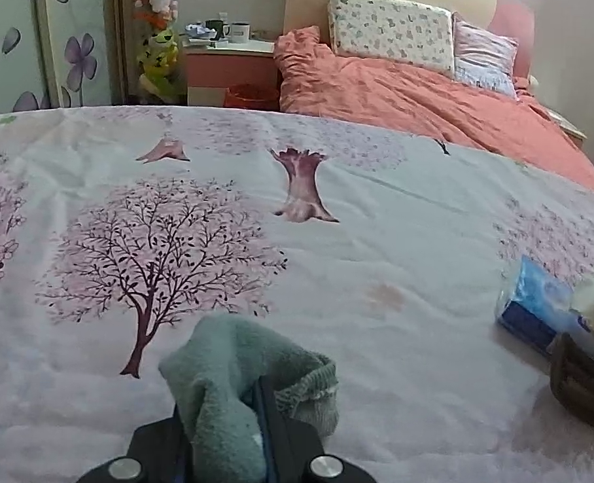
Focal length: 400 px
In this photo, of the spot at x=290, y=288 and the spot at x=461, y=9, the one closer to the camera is the spot at x=290, y=288.
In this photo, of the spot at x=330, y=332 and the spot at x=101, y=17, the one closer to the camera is the spot at x=330, y=332.
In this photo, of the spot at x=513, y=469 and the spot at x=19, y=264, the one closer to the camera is the spot at x=513, y=469.
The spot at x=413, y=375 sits 0.169 metres from the camera.
